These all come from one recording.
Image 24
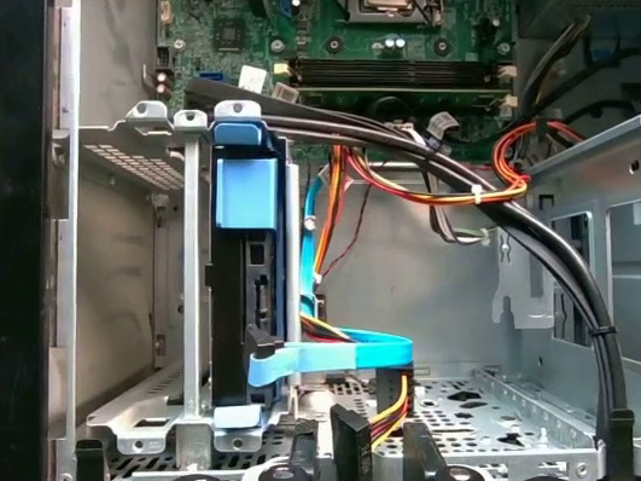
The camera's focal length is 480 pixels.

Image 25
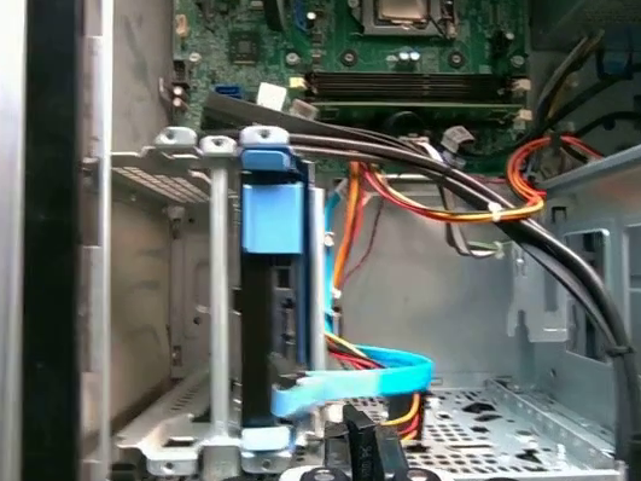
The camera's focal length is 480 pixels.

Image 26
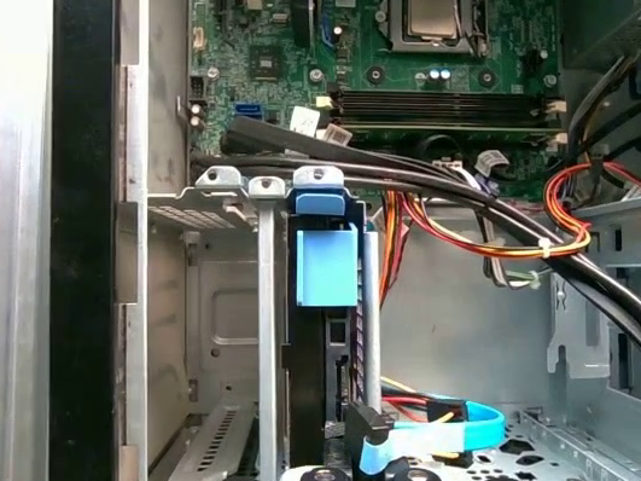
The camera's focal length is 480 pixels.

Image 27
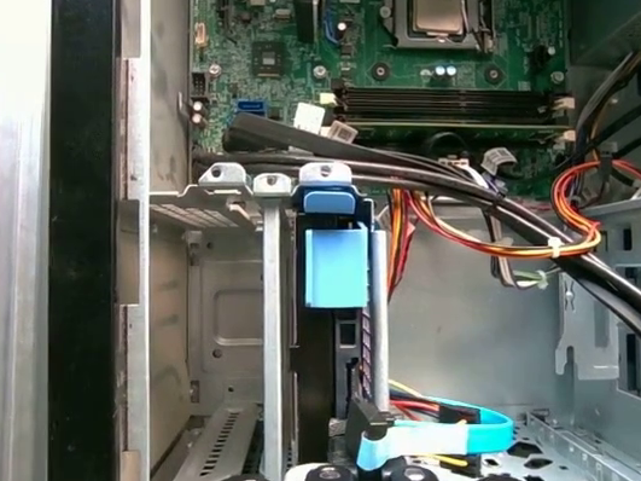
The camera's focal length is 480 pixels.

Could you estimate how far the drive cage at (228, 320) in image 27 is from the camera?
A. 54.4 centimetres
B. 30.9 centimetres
B
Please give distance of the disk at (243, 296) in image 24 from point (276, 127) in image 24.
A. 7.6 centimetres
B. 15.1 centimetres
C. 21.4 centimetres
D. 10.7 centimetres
D
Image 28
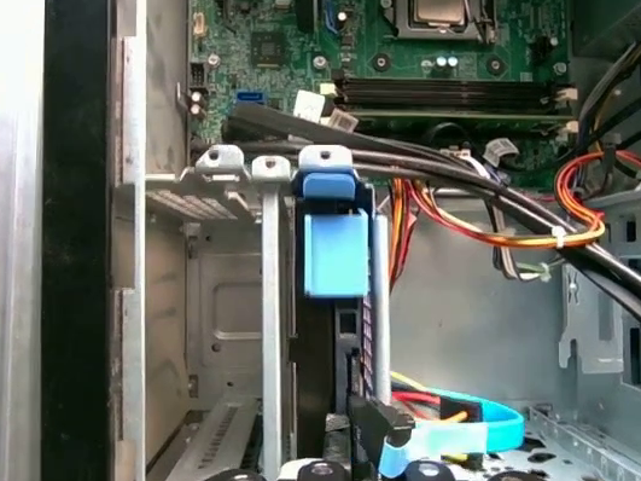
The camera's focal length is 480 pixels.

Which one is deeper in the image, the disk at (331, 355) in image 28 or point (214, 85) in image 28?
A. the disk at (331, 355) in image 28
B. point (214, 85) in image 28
B
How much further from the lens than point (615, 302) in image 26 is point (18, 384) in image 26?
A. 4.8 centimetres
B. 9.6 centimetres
B
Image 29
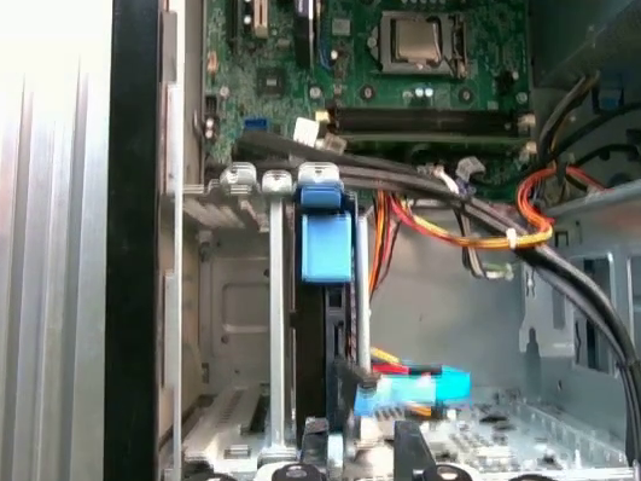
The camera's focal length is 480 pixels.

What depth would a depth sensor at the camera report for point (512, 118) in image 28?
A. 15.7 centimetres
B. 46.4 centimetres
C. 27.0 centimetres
C
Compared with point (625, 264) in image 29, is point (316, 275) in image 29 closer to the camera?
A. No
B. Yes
B
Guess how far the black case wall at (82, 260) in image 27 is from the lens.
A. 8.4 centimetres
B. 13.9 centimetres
B
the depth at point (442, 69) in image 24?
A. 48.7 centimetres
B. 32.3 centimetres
B
